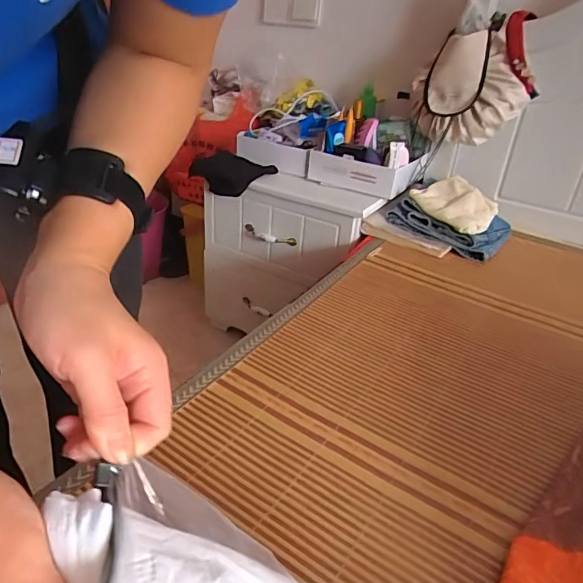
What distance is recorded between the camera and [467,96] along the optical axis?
99.1 centimetres

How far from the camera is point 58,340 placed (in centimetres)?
23.1

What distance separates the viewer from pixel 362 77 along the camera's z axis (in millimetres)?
1247

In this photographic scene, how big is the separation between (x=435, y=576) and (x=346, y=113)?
0.944 m

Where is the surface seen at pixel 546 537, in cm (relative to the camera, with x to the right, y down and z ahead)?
(22.5, 21.7, 42.2)

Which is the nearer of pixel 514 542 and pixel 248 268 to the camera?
pixel 514 542

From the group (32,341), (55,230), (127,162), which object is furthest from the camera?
(127,162)

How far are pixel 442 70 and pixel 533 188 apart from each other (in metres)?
0.376

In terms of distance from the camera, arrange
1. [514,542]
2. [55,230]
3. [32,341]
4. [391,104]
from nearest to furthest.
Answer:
1. [32,341]
2. [55,230]
3. [514,542]
4. [391,104]

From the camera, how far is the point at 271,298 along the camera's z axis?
117.1cm

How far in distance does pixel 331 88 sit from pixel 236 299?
1.990ft

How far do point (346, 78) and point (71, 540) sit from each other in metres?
1.265

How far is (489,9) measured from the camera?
3.390ft

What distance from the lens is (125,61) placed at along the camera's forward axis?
0.314 meters

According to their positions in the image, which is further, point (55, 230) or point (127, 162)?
point (127, 162)

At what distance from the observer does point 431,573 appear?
0.408 metres

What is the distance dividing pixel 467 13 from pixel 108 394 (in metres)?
1.126

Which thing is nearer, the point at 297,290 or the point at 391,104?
the point at 297,290

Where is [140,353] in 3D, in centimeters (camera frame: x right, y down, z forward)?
(-8.2, 3.3, 25.8)

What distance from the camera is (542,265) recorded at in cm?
112.8

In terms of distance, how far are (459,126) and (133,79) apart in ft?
2.860

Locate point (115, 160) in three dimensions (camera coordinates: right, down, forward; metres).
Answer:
(-0.108, -0.081, 0.295)

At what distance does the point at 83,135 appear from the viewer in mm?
302
